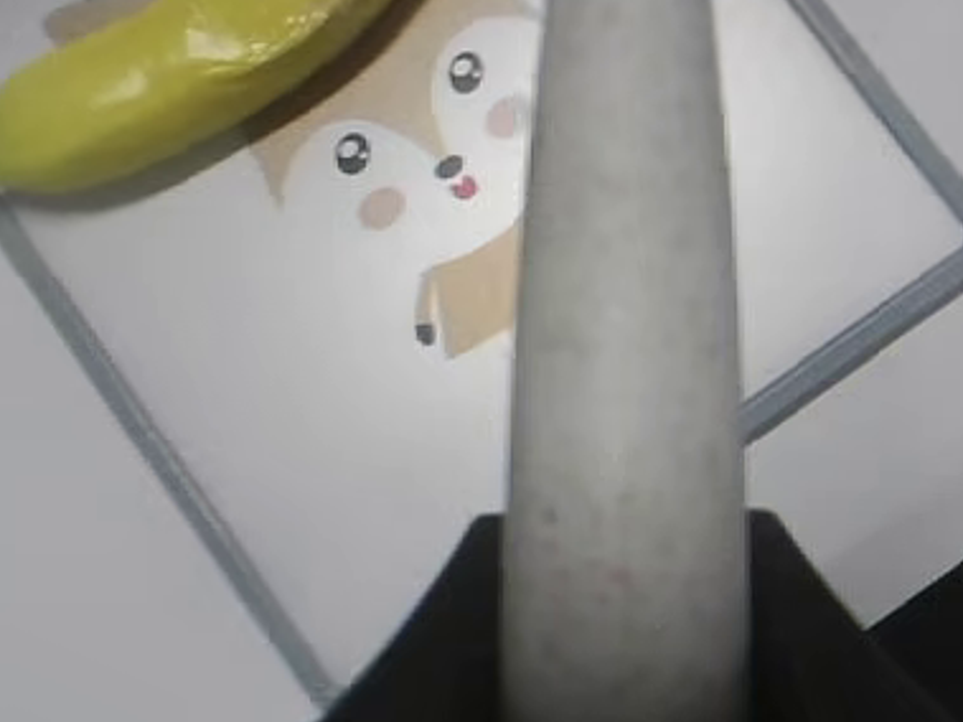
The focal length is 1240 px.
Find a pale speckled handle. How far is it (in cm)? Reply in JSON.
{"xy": [626, 545], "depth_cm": 8.9}
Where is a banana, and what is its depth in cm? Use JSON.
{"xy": [265, 11], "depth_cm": 32.1}
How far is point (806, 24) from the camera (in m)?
0.340
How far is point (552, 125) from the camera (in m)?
0.099
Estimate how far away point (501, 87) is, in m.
0.344
